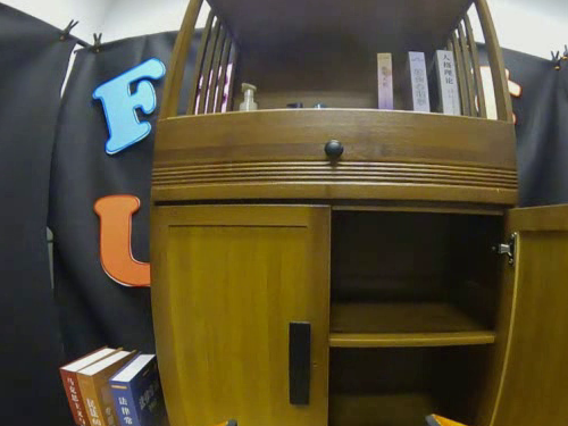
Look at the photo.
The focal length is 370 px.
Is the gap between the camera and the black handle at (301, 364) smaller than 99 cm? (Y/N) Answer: Y
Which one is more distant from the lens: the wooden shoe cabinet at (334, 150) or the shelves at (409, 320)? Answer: the shelves
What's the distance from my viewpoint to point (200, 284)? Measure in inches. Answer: about 20.5 in
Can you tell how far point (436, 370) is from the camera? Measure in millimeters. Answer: about 769 mm
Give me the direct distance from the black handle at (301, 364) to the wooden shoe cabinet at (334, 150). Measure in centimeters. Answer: about 34.4 cm
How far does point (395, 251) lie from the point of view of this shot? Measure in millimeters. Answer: about 825 mm
